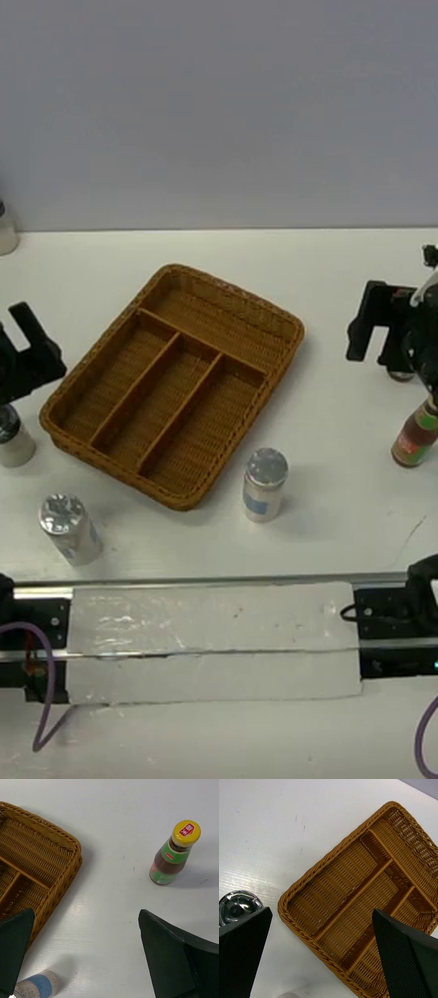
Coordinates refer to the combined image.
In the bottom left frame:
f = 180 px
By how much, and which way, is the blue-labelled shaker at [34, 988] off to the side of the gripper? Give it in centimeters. left: 9.0 cm
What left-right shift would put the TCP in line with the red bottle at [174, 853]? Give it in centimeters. right: 12.4 cm
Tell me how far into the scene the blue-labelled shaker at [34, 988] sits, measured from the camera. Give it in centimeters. 30.2 cm
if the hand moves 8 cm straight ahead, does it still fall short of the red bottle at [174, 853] yes
